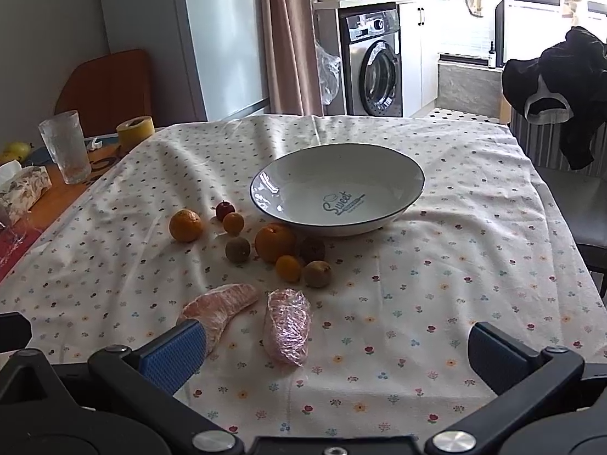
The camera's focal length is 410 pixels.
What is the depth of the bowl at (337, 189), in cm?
47.6
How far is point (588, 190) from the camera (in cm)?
108.1
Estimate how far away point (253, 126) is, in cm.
78.4
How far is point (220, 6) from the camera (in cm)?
118.8
